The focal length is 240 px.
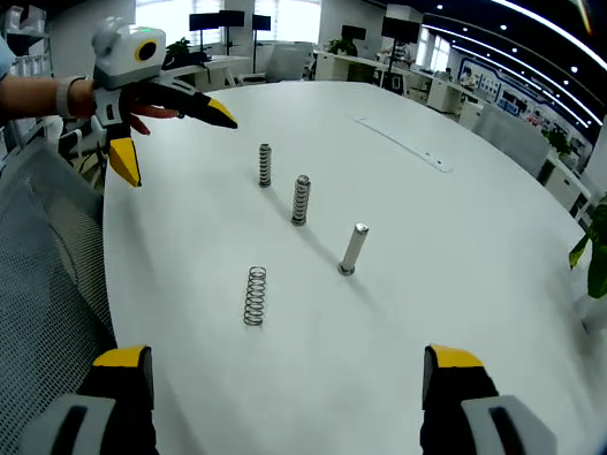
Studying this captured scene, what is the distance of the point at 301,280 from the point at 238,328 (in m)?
0.07

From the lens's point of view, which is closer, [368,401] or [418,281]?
[368,401]

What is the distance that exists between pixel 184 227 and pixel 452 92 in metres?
5.65

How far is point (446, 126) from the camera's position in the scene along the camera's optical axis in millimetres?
741

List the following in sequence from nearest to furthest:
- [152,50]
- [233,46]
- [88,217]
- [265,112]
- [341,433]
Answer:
[341,433]
[152,50]
[88,217]
[265,112]
[233,46]

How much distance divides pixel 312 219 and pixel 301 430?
0.22 meters

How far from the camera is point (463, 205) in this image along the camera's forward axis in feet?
1.17

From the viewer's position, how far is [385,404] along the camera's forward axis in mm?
144

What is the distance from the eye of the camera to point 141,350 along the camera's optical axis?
8.2 centimetres

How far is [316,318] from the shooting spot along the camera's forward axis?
0.20 meters

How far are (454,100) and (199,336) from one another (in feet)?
19.18

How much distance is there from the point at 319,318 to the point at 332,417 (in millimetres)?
86

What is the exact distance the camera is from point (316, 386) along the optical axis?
0.506ft

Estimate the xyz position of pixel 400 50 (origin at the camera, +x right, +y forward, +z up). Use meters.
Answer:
(1.629, 2.976, 2.918)

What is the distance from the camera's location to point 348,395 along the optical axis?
15.0 centimetres

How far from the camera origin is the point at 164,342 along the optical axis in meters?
0.16

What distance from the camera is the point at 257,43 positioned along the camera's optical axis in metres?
3.65

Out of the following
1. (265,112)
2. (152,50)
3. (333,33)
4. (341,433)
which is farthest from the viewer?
(333,33)

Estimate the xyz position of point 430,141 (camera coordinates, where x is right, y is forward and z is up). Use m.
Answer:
(0.342, 0.561, 0.233)

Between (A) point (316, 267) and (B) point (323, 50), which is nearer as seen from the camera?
(A) point (316, 267)

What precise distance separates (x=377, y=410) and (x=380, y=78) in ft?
13.97

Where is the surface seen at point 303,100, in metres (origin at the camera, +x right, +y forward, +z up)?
(0.004, 0.673, 0.388)
